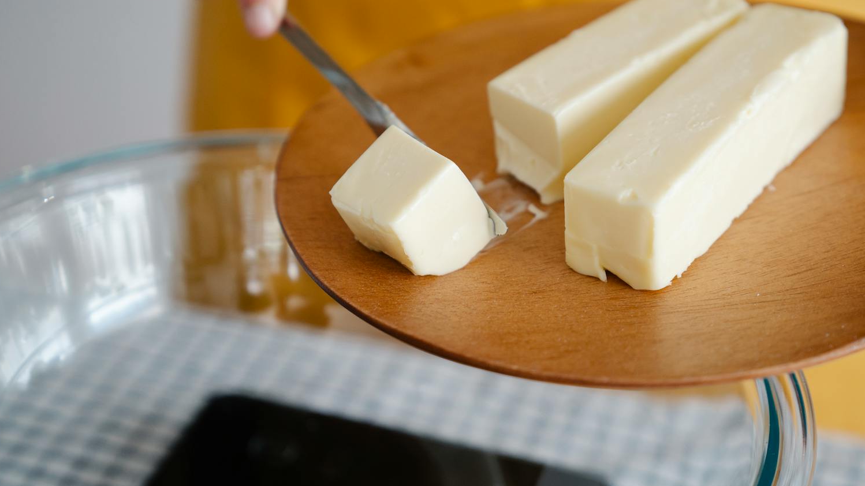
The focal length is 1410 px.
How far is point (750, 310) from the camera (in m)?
0.337
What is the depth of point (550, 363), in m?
0.323
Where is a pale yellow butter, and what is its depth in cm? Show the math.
Location: (703, 145)
Edges: (575, 269), (836, 17)
Size in pixels = √((836 - 575)² + (269 - 17)²) = 363 px
Real size ≈ 9.5 cm
Distance = focal length · real size / size in pixels = 1410 · 9.5 / 363 = 36.9 cm
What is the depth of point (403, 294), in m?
0.348
